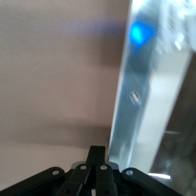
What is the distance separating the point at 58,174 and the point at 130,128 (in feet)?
0.194

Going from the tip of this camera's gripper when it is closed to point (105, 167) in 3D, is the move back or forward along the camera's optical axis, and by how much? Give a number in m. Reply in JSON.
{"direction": "back", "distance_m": 0.050}

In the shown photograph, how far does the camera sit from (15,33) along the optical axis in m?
0.131

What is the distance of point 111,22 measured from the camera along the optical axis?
0.119m

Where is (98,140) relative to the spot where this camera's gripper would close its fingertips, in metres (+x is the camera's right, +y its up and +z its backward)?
(-0.001, 0.006, -0.018)

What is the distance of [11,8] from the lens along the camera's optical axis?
12.2 cm

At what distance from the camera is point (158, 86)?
10.1 cm

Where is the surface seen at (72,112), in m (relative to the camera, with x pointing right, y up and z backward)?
(-0.025, -0.015, -0.160)

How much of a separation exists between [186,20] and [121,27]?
4.9cm

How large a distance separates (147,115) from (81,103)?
0.221 feet

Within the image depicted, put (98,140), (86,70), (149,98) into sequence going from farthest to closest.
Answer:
(98,140) → (86,70) → (149,98)

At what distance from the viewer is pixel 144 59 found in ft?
0.313

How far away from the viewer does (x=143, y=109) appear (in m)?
0.111

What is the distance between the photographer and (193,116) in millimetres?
147

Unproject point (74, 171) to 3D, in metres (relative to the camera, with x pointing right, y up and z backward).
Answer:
(-0.015, -0.048, -0.104)

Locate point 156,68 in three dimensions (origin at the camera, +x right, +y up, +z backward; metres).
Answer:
(0.036, 0.018, -0.096)

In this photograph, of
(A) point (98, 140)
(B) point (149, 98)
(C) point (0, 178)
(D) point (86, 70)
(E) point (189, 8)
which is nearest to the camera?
(E) point (189, 8)

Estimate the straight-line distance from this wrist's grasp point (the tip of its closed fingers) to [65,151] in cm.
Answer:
5.1

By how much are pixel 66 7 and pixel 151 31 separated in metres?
0.068

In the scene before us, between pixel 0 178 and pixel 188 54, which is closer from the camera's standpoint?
pixel 188 54

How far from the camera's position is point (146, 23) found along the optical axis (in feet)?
0.284

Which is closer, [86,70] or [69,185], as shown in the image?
[69,185]

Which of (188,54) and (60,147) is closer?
(188,54)

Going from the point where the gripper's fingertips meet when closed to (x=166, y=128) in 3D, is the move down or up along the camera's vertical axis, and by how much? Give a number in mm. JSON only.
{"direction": "up", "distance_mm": 23}

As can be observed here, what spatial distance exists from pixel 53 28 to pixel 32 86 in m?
0.057

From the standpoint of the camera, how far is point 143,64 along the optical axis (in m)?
0.097
